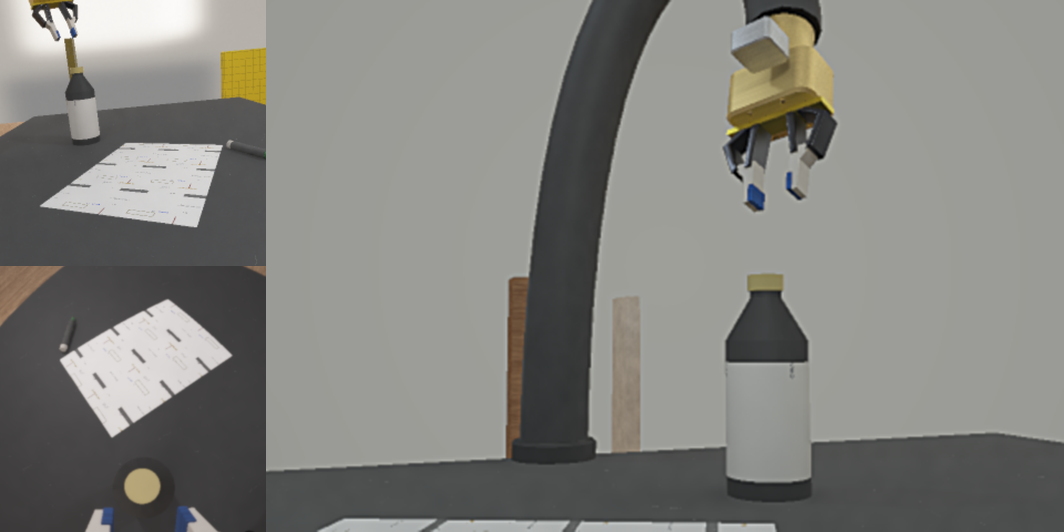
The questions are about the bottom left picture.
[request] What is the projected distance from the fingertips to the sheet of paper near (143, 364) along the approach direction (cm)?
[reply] 31.6 cm
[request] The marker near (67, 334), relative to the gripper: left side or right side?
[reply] Left
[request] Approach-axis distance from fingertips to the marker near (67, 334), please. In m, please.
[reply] 0.353 m
